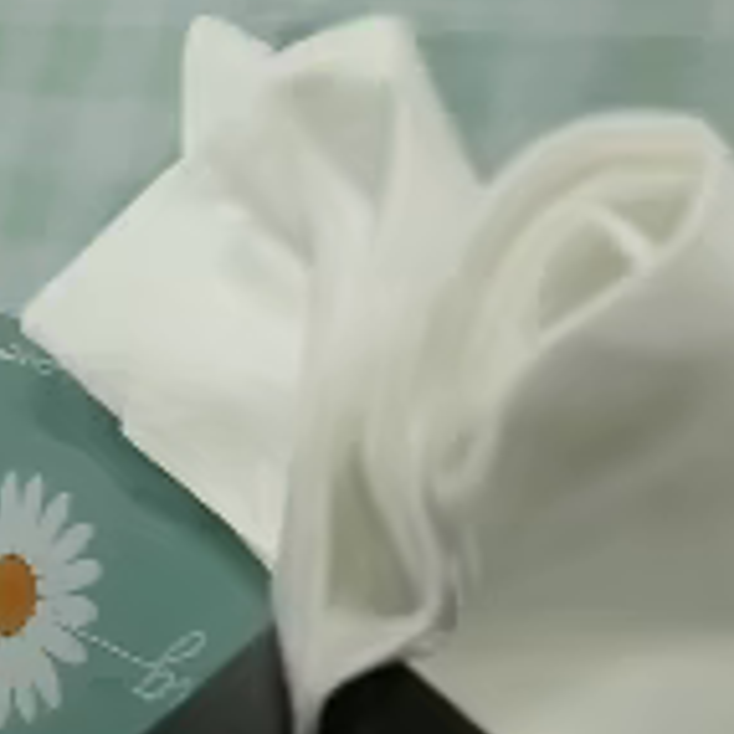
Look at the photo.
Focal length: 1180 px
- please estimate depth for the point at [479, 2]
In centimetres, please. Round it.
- About 47 cm.
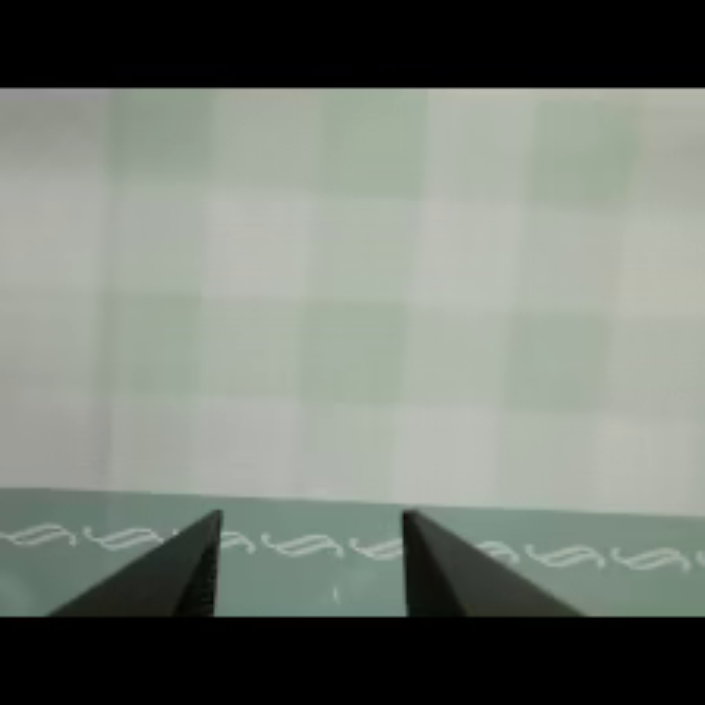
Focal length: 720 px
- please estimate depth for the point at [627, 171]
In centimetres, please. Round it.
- About 28 cm.
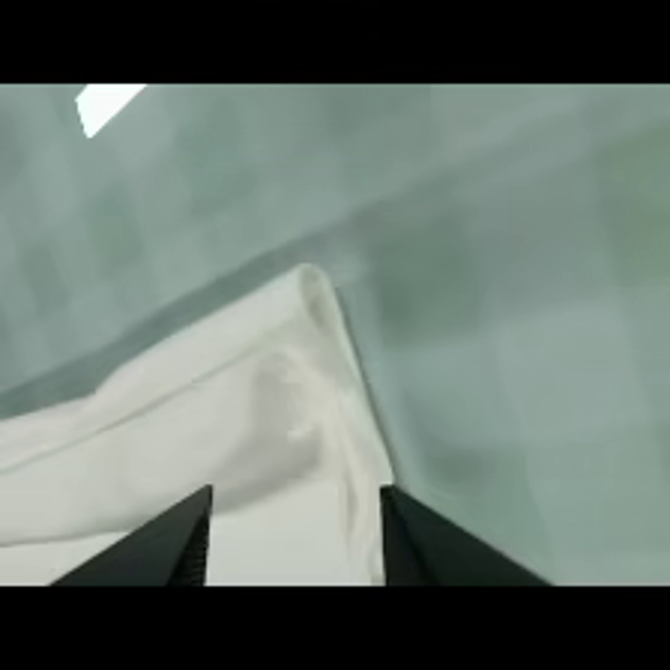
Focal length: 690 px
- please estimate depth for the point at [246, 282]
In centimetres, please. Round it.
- About 29 cm.
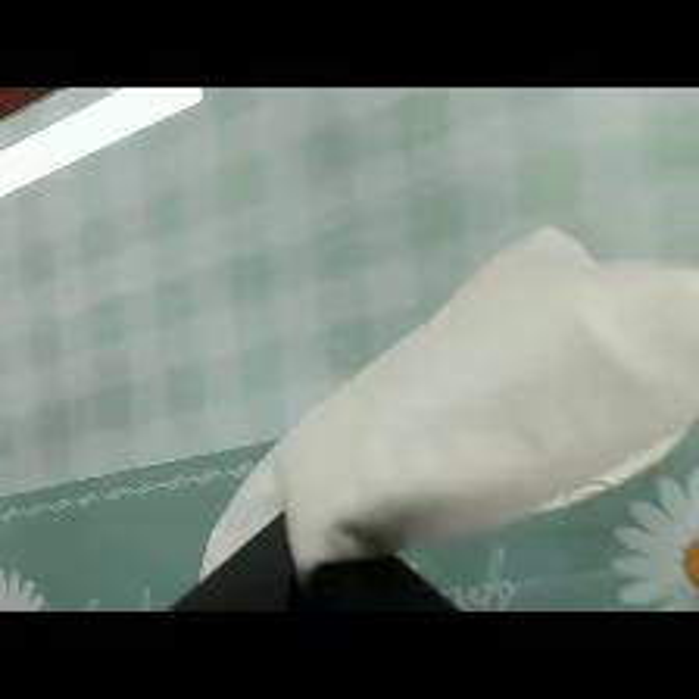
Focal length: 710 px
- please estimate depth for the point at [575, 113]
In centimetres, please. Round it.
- About 48 cm.
